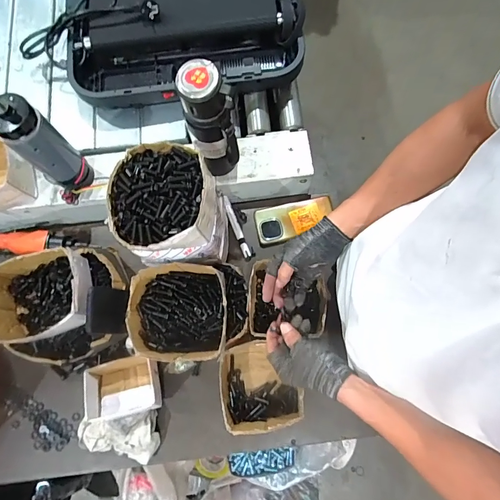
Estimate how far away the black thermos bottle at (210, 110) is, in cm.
60.5
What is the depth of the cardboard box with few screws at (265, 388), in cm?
65.0
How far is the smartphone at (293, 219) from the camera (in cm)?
75.2
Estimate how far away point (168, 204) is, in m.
0.502
